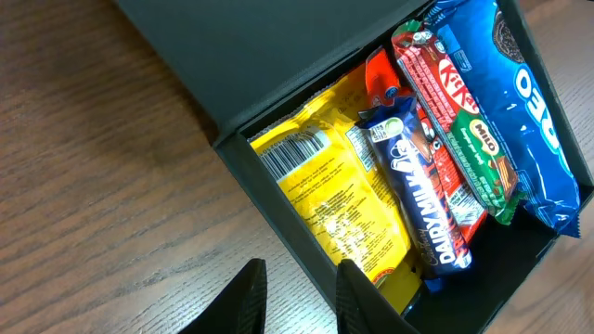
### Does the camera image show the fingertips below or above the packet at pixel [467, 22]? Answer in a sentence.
The fingertips appear below the packet at pixel [467, 22] in the camera image.

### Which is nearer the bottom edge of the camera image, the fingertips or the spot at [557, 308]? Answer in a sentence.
The spot at [557, 308] is closer to the bottom edge than the fingertips.

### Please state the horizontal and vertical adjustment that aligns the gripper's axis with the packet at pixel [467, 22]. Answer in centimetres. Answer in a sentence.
To line the gripper up with the packet at pixel [467, 22] in its own frame, it should move 10.1 cm right and 7.1 cm up.

